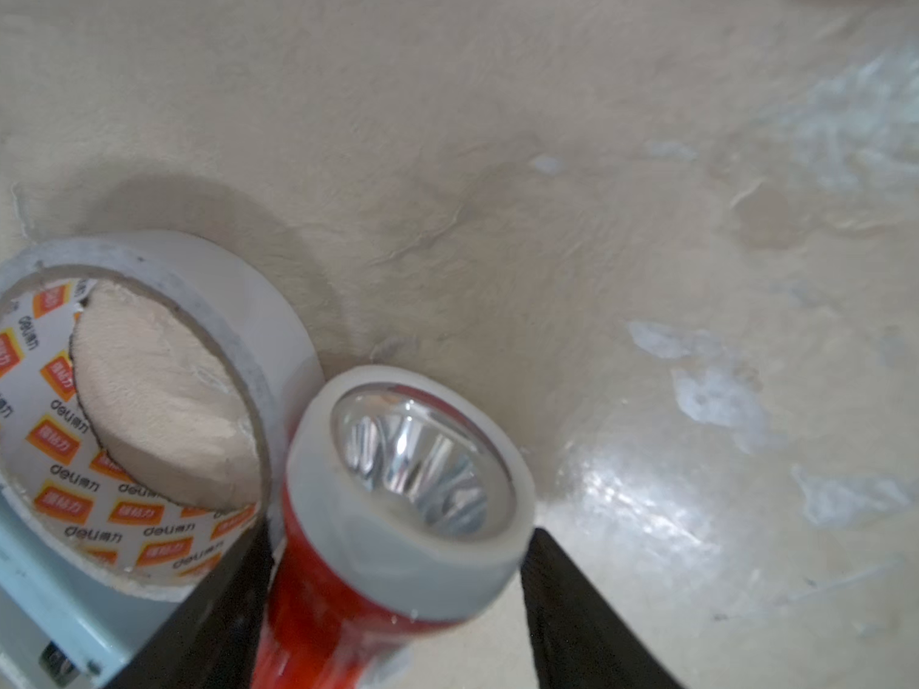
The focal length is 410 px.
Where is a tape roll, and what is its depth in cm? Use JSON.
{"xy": [145, 543], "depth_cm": 11.7}
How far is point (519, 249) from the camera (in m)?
0.090
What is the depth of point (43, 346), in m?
0.112
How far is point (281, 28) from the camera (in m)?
0.087
